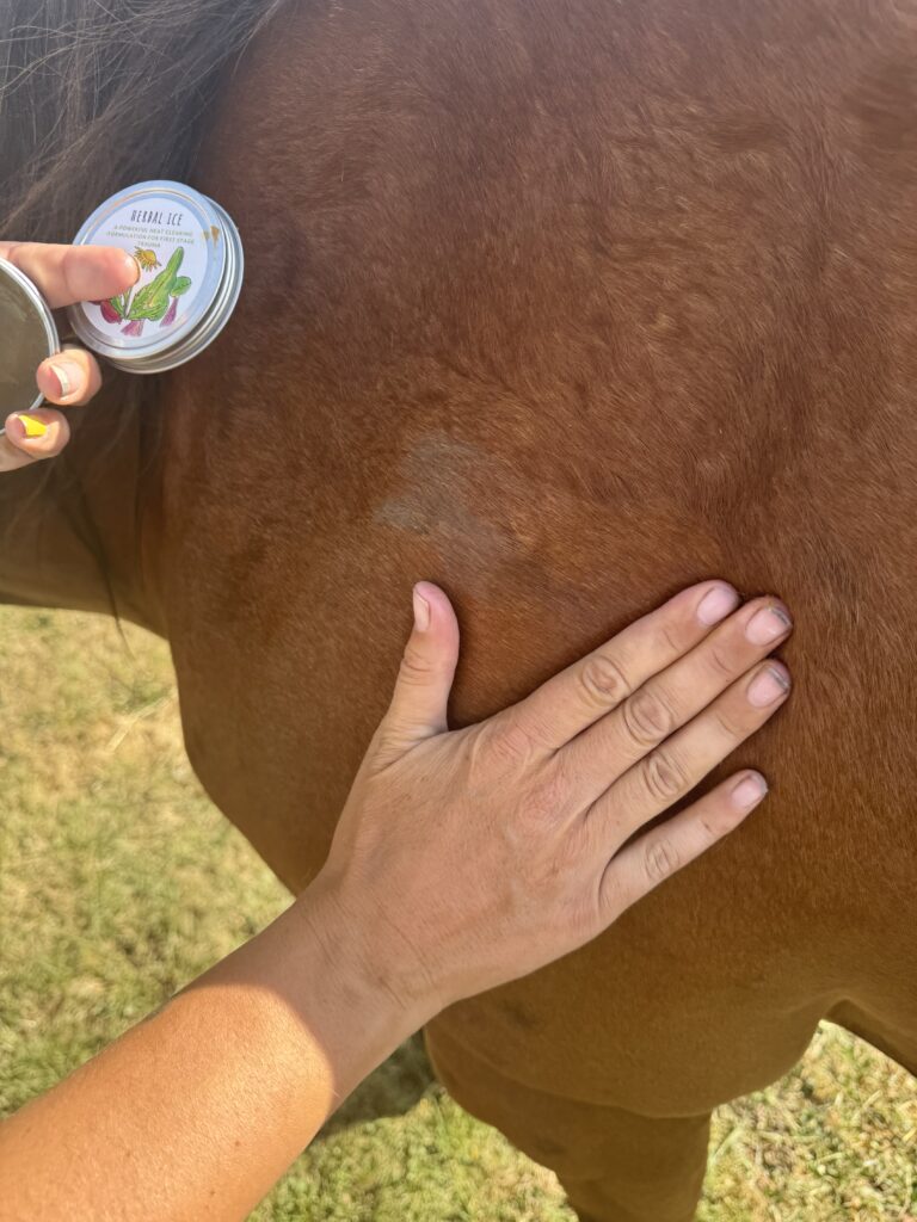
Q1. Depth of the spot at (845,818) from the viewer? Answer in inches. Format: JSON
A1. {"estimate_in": 17.2}

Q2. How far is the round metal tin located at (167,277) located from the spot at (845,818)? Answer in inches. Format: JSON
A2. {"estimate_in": 11.4}

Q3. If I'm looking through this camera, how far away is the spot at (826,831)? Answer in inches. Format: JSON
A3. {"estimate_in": 17.4}

